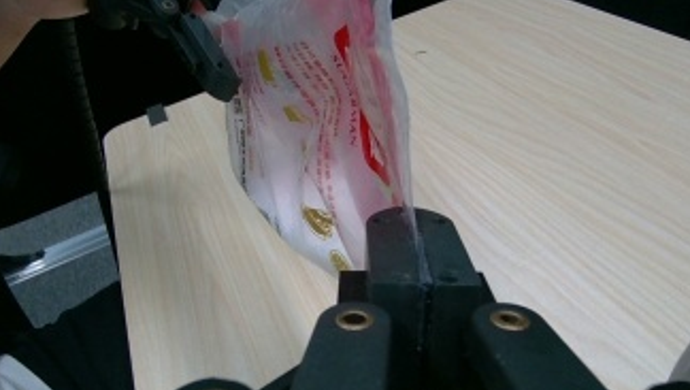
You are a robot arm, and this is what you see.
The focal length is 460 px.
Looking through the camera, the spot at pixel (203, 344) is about 315 millimeters away.
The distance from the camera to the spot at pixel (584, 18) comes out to 551 millimeters.
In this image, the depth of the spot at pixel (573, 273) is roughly 297 millimeters.
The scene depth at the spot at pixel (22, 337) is 431 millimeters.
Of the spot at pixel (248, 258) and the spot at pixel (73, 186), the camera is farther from the spot at pixel (73, 186).
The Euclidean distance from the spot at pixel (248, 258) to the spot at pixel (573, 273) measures 238 millimeters.
